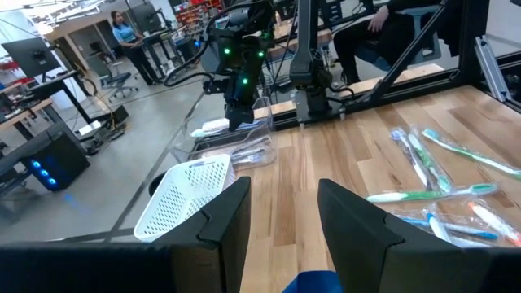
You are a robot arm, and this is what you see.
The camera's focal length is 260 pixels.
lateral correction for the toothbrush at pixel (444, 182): Right
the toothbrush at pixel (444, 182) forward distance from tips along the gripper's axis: 276 mm
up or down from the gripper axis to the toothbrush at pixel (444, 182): Down
